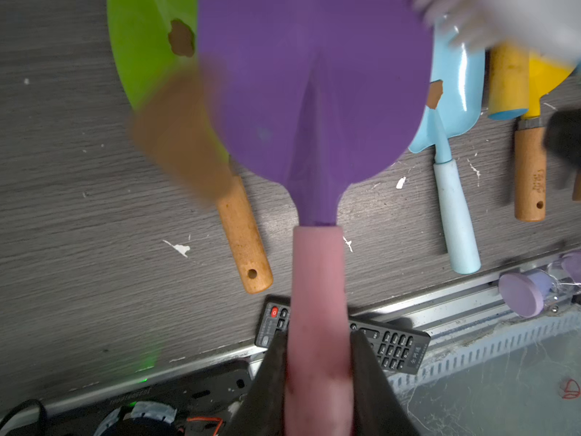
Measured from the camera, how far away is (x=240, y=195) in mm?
171

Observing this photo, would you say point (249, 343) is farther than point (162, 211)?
Yes

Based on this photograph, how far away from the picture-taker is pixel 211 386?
0.234 m

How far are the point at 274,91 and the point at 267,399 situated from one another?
0.081m

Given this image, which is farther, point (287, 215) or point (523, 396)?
point (523, 396)

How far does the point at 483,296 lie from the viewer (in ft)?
0.866

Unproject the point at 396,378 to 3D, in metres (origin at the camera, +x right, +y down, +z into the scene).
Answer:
(0.127, 0.178, 0.282)

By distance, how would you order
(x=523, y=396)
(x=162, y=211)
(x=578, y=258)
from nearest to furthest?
(x=162, y=211)
(x=578, y=258)
(x=523, y=396)

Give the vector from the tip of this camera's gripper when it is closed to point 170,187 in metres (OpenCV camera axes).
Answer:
(-0.095, -0.068, 0.087)

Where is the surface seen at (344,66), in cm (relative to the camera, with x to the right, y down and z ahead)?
(1.7, -4.4, 7.3)

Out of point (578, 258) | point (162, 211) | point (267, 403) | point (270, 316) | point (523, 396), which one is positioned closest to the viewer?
point (267, 403)

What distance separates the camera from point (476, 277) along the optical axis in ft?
0.835

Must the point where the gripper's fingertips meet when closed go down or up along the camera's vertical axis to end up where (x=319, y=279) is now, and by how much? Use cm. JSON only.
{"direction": "up", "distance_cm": 3.0}

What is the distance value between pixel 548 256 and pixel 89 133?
1.487ft

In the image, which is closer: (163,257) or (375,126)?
(375,126)

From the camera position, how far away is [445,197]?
0.654 ft

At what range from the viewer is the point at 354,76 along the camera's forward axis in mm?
73

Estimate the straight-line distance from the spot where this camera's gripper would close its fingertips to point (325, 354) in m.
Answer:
0.027

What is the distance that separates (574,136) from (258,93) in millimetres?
92

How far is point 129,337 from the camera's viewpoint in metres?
0.217

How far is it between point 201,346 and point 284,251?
110 millimetres

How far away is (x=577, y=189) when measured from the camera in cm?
21.4

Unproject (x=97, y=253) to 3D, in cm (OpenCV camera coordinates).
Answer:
(-13.7, 2.4, 19.2)

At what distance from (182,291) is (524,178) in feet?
1.025

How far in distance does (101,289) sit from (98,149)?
9.8cm

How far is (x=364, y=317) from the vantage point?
24.5 cm

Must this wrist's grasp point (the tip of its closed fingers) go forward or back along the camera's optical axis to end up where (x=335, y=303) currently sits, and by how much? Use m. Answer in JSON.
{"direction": "back", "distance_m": 0.024}
